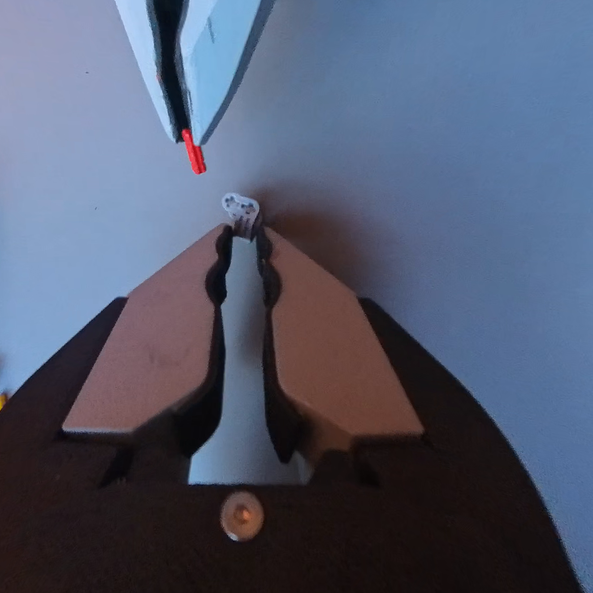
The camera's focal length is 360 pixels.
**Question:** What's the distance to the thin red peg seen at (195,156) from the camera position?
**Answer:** 11 centimetres

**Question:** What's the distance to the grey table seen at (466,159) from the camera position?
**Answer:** 15 centimetres

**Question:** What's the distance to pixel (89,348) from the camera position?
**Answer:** 8 centimetres

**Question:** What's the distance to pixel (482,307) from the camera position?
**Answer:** 15 centimetres

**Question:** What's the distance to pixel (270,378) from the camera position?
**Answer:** 8 centimetres

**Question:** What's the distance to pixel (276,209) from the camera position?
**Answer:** 15 centimetres

